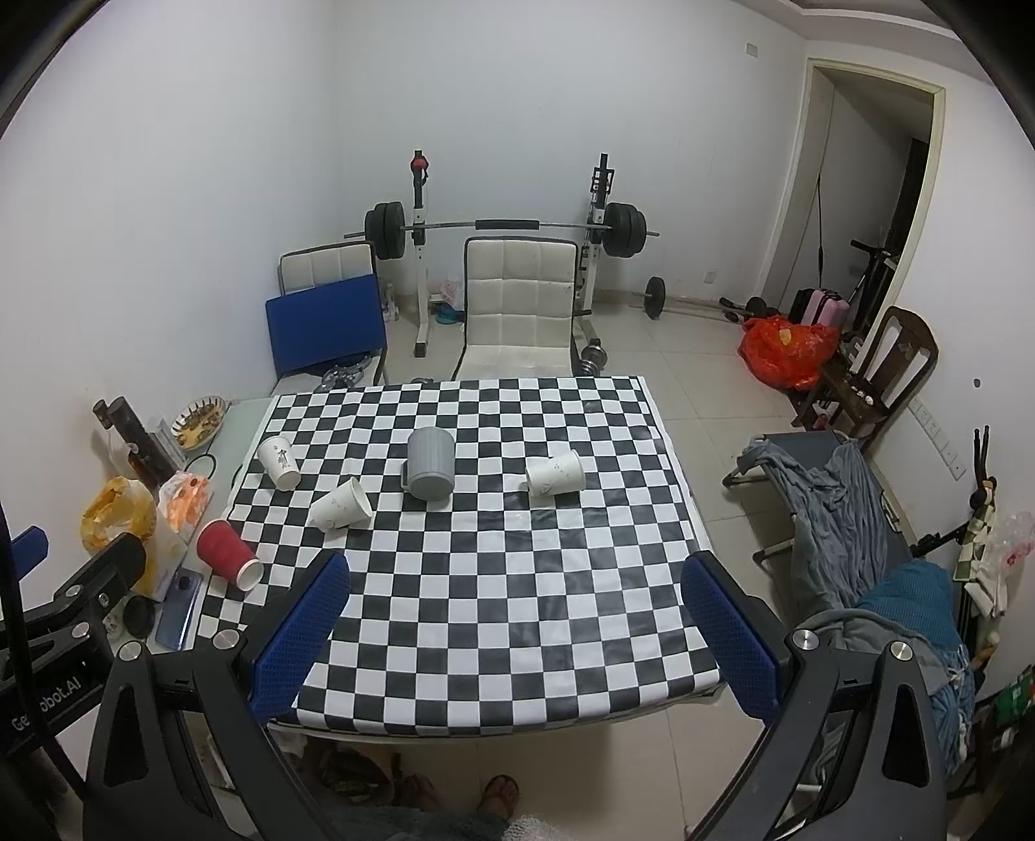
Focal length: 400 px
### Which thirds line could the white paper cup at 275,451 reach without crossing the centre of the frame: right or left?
Left.

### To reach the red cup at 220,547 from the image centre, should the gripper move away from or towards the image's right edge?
Away from.

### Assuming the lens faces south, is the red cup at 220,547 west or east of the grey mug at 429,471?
East.

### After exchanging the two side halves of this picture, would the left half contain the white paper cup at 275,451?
No.

